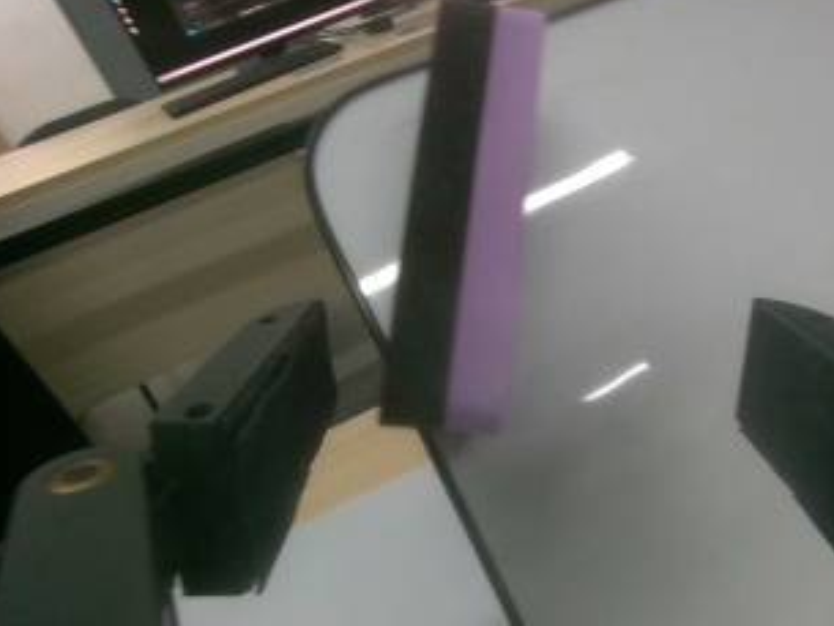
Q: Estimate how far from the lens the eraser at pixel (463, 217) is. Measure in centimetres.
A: 14.2
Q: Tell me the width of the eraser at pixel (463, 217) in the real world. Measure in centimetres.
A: 2.7
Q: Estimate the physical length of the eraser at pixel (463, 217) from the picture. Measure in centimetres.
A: 10.6
